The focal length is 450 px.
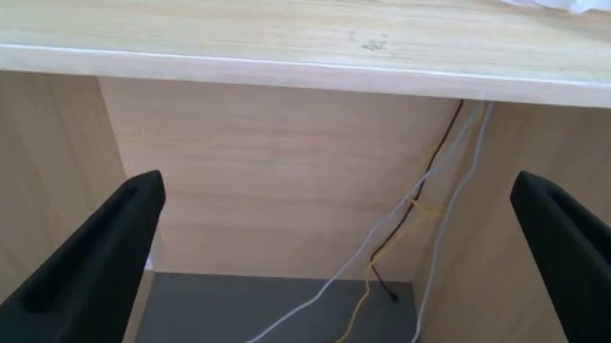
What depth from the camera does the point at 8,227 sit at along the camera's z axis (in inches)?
24.33

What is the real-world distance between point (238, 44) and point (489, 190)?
659 millimetres

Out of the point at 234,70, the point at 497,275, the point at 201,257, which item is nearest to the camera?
the point at 234,70

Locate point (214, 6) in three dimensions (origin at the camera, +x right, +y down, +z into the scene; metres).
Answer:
(-0.074, -0.132, 0.374)

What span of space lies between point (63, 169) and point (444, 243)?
803 mm

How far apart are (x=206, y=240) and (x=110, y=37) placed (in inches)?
35.73

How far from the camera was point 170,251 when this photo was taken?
1219mm

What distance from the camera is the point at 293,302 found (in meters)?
1.209

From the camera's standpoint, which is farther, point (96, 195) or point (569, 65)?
point (96, 195)

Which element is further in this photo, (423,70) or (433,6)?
(433,6)

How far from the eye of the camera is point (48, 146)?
0.715 m

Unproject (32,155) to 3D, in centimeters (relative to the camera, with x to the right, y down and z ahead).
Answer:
(-40.8, -2.2, 67.3)

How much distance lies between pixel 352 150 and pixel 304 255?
38.1cm

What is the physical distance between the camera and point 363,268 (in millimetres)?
1232

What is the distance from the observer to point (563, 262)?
10.9 centimetres

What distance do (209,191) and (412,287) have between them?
2.055 feet

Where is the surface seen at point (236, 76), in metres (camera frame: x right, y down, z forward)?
(-0.049, -0.066, 0.324)

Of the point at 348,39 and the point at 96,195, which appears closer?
the point at 348,39

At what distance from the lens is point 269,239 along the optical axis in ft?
3.847

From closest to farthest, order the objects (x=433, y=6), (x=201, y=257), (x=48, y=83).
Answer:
(x=433, y=6) → (x=48, y=83) → (x=201, y=257)

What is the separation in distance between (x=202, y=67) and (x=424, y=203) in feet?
2.715

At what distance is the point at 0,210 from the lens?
1.966ft

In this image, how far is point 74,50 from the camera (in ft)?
1.036
